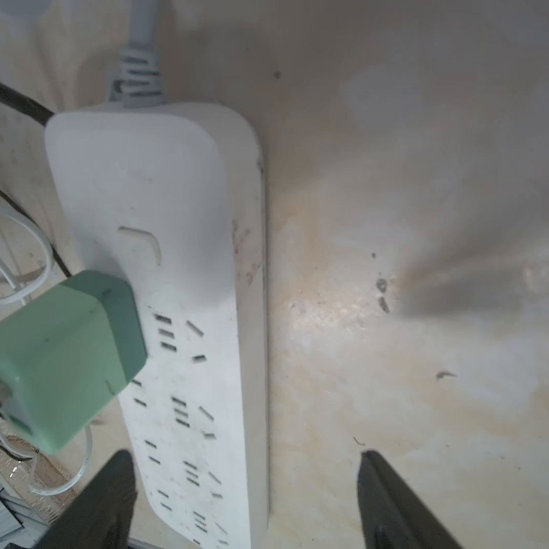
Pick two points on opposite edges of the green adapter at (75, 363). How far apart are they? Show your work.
Real size ≈ 4.2 cm
Edge pixels: (34, 300), (103, 406)
Apparent size = sqrt((103 - 34)^2 + (406 - 300)^2) = 126 px
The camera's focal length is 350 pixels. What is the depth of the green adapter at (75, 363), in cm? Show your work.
Distance = focal length * real size / apparent size = 350 * 4.2 / 126 = 11.7 cm
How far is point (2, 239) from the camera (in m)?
0.214
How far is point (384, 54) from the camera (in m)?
0.085
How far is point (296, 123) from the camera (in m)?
0.102
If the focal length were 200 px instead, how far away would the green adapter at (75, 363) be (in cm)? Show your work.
Distance = focal length * real size / apparent size = 200 * 4.2 / 126 = 6.7 cm
